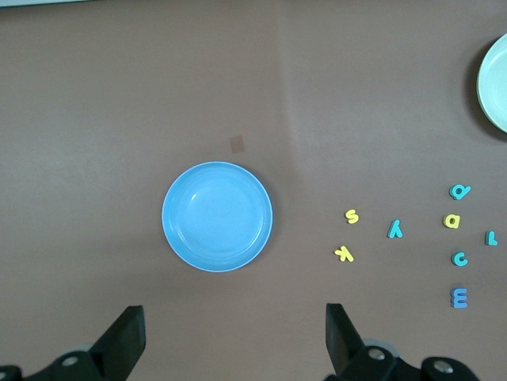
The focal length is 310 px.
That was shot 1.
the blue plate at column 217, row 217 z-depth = 22.4 in.
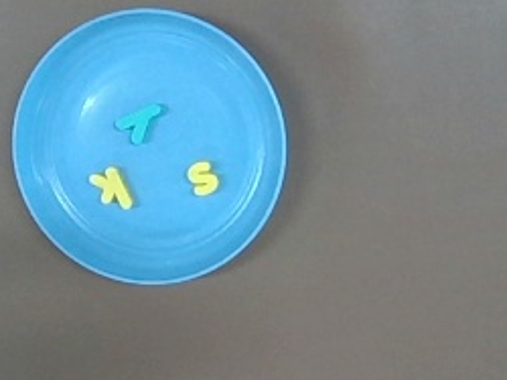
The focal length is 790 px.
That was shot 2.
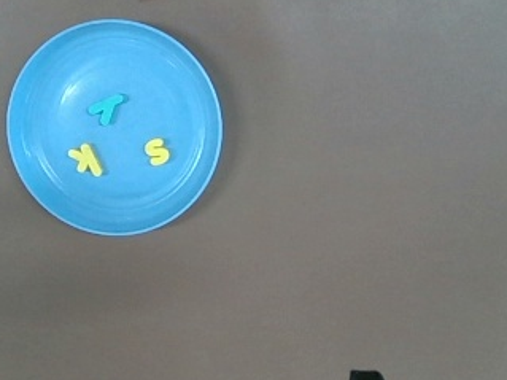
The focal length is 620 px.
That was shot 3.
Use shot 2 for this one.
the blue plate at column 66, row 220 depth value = 23.0 in.
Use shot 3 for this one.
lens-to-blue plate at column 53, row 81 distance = 22.5 in.
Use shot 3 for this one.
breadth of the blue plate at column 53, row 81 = 7.8 in.
